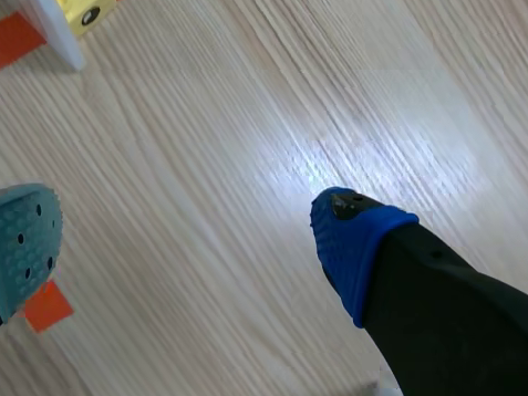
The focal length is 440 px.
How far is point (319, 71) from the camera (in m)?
0.23
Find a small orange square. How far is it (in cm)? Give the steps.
Pixel: (47, 309)
Endpoints: (26, 319), (62, 295)
Apparent size = sqrt((62 - 26)**2 + (319 - 295)**2) = 43 px
True size ~ 2.0 cm
Depth = focal length * true size / apparent size = 440 * 2.0 / 43 = 20.5 cm
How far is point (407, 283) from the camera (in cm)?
9.1
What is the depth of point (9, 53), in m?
0.21
